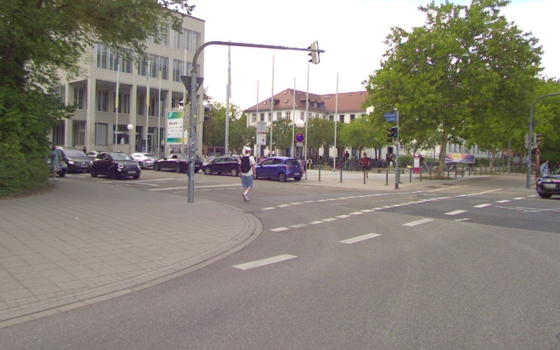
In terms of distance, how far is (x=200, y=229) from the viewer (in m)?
8.78

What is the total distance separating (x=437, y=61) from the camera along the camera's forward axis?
2924 centimetres

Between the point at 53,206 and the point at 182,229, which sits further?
the point at 53,206

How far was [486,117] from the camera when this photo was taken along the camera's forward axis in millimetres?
39905

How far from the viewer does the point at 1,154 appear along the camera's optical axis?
12.7 metres

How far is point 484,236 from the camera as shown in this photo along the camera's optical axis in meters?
8.89

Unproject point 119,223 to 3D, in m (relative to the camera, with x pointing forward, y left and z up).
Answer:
(8.68, 3.33, -0.97)

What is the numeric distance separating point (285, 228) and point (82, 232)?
413 centimetres

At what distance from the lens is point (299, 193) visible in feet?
58.0

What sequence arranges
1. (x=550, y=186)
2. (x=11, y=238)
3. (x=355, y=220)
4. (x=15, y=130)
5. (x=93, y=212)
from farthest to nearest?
1. (x=550, y=186)
2. (x=15, y=130)
3. (x=355, y=220)
4. (x=93, y=212)
5. (x=11, y=238)

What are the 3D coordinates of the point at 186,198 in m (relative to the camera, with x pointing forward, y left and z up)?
(15.04, 3.32, -0.79)

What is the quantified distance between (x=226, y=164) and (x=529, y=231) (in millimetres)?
22769

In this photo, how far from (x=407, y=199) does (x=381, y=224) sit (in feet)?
20.5

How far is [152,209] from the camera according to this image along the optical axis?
36.9ft

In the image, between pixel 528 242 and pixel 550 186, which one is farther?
pixel 550 186

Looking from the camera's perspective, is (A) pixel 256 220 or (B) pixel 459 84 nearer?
(A) pixel 256 220

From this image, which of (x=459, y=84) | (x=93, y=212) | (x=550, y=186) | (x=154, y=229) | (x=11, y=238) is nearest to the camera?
(x=11, y=238)

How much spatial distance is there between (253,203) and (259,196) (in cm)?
229

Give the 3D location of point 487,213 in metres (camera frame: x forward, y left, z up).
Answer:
(12.57, -5.64, -1.01)

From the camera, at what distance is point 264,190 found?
1863cm

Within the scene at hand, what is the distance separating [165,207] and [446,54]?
25.0 meters

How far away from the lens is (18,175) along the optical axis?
12748mm

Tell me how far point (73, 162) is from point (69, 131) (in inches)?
992
